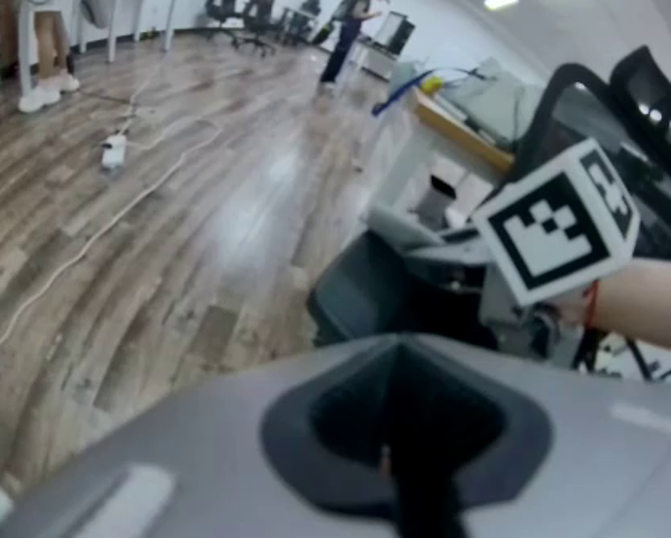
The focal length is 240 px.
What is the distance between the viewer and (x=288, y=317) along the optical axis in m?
0.858

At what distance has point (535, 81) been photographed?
2.910m

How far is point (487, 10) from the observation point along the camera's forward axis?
2.438 m

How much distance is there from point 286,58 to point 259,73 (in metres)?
1.317

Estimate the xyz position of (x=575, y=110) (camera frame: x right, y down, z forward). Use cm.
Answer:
(42.9, -27.8, 23.6)

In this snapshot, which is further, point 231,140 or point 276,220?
point 231,140

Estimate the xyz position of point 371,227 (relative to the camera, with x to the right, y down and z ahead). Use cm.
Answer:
(3.6, -4.3, 24.4)

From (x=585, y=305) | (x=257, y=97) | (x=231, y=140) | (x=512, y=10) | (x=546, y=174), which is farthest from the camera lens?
(x=512, y=10)

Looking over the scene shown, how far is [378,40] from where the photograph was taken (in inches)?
78.13

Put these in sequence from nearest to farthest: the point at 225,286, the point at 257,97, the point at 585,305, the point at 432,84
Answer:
the point at 585,305
the point at 432,84
the point at 225,286
the point at 257,97

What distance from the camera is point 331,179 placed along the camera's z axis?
4.672 ft

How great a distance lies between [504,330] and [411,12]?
6.390 m

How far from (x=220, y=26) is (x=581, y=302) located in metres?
4.676

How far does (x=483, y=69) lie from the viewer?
1.386 feet

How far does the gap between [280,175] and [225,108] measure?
844mm

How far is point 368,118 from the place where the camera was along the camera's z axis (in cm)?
240.7

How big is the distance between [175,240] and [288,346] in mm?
559

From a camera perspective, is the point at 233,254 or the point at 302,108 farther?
the point at 302,108

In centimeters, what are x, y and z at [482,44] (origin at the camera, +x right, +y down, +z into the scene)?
(282.1, -460.0, 297.4)

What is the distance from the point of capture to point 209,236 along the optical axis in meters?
0.924

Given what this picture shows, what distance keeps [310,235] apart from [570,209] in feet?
3.467

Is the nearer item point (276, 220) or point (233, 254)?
point (233, 254)

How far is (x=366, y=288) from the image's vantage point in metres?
0.220
